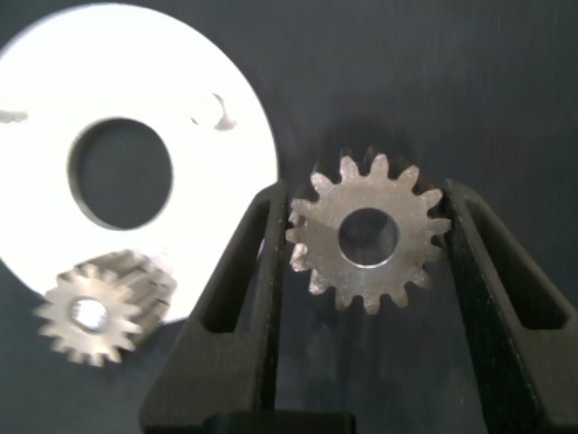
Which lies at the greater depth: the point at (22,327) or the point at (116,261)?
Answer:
The point at (22,327) is deeper.
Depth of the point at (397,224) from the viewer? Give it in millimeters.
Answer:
Somewhere near 107 mm.
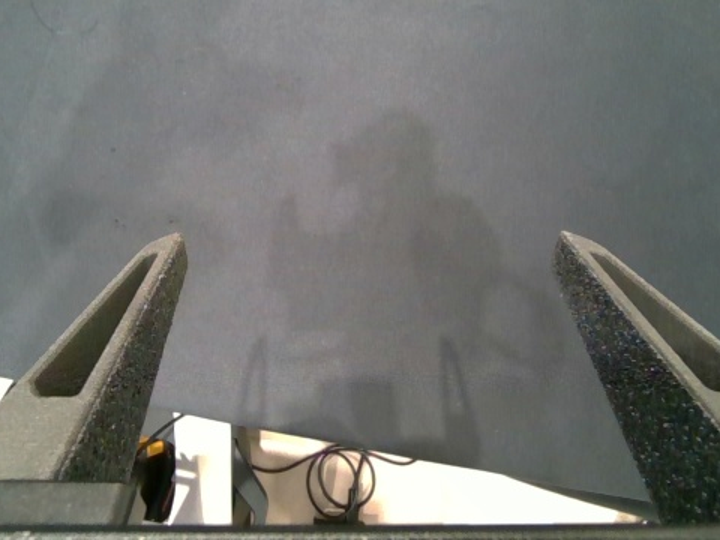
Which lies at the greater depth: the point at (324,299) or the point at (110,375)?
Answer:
The point at (324,299) is deeper.
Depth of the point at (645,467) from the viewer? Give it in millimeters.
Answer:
Somewhere near 93 mm.
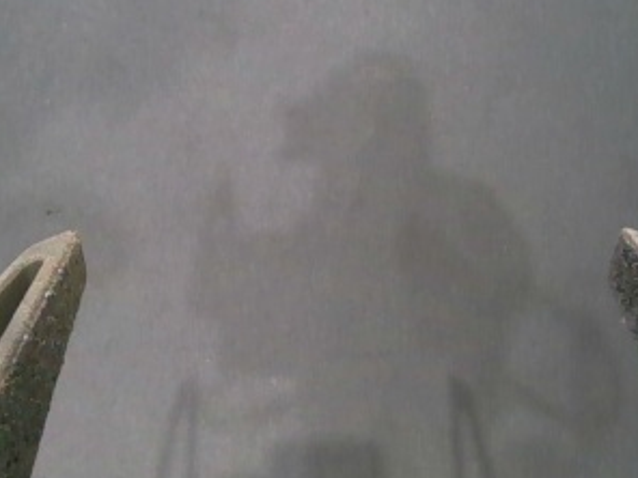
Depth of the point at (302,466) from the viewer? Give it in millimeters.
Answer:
Somewhere near 256 mm.
